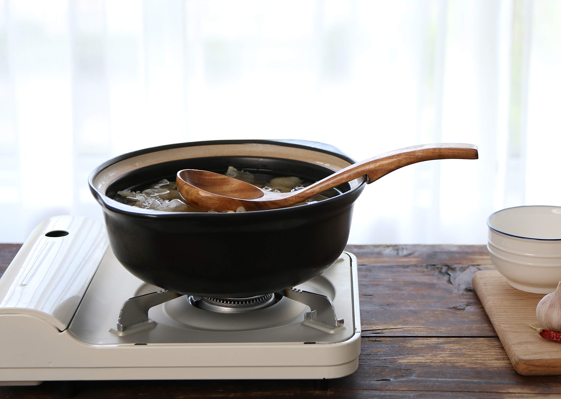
Question: Please estimate the real-world length of the pot rim at (161, 214), taking its longest visible dimension. I need it in centimeters. Just the number.
Answer: 23.0

Question: length the wooden ladle at (261, 199) please
I need it in centimeters. Just the number.
Answer: 28.1

Question: What distance is the pot rim at (161, 214) from the camera at, in centimeters? Just the number.
Answer: 66.7

Question: what depth is the black ceramic pot at (226, 234) at
I need it in centimeters. Just the number.
Answer: 67.9

